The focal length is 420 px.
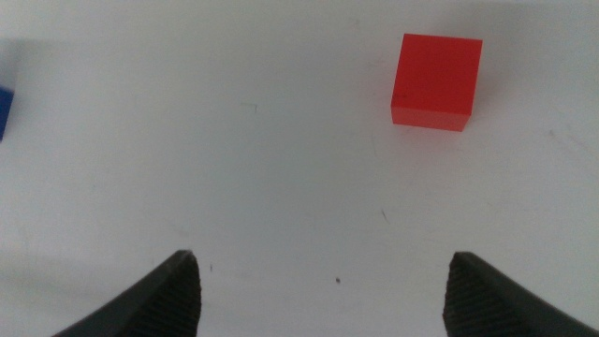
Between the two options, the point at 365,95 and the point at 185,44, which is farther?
the point at 185,44

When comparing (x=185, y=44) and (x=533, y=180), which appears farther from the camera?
(x=185, y=44)

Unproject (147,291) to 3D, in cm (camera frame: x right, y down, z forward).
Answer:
(-3.2, 2.6, 9.0)

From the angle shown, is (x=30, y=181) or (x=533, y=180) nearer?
(x=533, y=180)

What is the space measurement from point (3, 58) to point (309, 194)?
13.39 inches

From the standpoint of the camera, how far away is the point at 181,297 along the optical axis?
0.336 feet

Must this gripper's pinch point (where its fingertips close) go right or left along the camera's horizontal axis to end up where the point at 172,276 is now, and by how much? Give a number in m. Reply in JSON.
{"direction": "left", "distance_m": 0.036}

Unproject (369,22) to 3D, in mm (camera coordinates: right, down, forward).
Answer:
(56, -117, 344)

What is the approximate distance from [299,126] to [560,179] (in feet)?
0.63

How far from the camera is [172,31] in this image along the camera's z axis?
37.7 cm

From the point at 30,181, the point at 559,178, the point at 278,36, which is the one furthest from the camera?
the point at 30,181

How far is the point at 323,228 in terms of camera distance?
1.082 ft

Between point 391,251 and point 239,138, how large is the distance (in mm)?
153

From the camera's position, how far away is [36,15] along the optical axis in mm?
417

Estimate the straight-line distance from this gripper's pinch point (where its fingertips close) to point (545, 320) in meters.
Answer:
0.06

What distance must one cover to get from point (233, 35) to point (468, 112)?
0.21 metres

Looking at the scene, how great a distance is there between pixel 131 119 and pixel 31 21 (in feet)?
0.52

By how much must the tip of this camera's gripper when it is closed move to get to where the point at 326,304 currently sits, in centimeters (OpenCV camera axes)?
(1.3, 7.2, 20.4)

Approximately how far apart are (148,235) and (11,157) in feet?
0.54

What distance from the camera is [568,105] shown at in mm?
300

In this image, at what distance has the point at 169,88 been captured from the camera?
371mm

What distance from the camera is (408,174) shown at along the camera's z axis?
32.0cm

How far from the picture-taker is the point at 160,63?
0.38 metres

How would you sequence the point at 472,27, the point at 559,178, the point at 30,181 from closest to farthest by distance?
the point at 559,178 < the point at 472,27 < the point at 30,181

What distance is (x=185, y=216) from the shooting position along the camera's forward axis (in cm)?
35.7

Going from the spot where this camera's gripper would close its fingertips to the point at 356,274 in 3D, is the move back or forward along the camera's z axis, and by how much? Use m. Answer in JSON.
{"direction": "forward", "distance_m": 0.201}

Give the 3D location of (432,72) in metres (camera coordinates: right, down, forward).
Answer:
(0.087, -0.062, 0.277)
